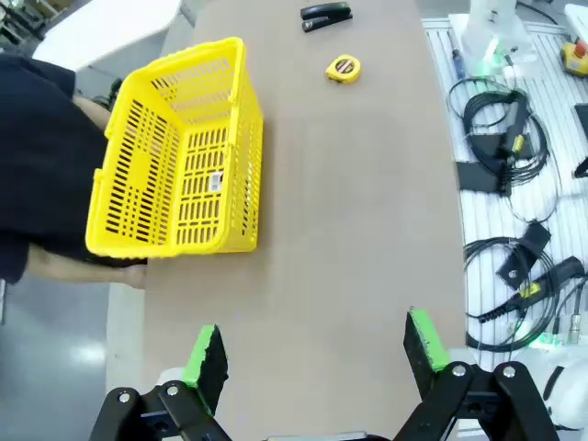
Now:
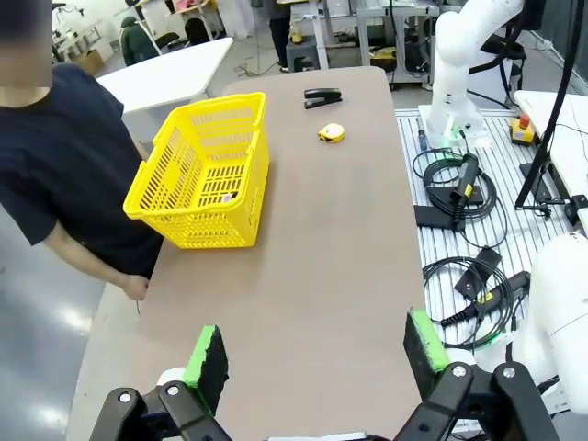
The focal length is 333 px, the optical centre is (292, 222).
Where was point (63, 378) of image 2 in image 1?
[95, 334]
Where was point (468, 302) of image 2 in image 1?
[509, 294]
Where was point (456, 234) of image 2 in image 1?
[501, 202]
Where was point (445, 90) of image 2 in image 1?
[488, 5]
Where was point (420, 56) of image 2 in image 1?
out of view
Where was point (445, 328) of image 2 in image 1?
[482, 325]
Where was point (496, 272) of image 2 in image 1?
[542, 257]
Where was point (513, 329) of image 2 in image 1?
[554, 332]
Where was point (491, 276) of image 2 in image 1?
[538, 261]
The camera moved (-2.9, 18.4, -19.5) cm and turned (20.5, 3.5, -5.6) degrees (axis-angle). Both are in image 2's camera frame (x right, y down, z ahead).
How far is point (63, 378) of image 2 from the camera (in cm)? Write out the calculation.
In image 1: (95, 334)
Lens distortion: too large to triangulate
Estimated depth: about 153.7 cm
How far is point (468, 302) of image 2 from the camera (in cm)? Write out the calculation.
In image 1: (509, 294)
Lens distortion: too large to triangulate
Estimated depth: about 68.7 cm
